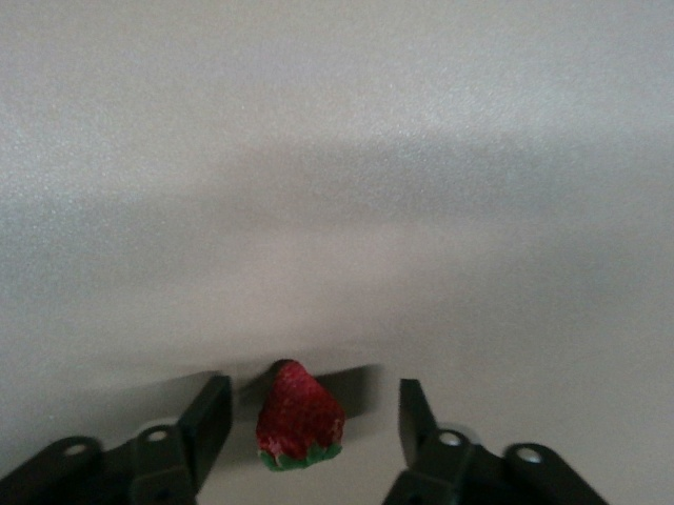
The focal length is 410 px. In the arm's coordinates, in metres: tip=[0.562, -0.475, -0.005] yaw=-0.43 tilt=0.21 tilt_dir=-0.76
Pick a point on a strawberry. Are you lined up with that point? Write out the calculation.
Strawberry: pixel (300, 420)
Spot straight below the gripper: (314, 411)
Gap right in the picture: about -0.008 m
Gap up in the picture: about 0.013 m (measured parallel to the ground, though from here the point appears below the landing spot)
Picture right, in the arm's axes = (cos(yaw), sin(yaw)) = (cos(-0.43), sin(-0.43)) = (0.909, -0.417)
Picture up, in the arm's axes = (-sin(yaw), cos(yaw)) = (0.417, 0.909)
Move = gap right * picture right + gap up * picture up = -0.008 * (0.909, -0.417) + 0.013 * (0.417, 0.909) = (-0.002, 0.015) m
Goal = tip + move = (0.562, -0.475) + (-0.002, 0.015) = (0.560, -0.460) m
Distance to move = sqrt((-0.002)^2 + 0.015^2) = 0.015 m
Lined up (within 0.02 m)? 0.015 < 0.02, so yes
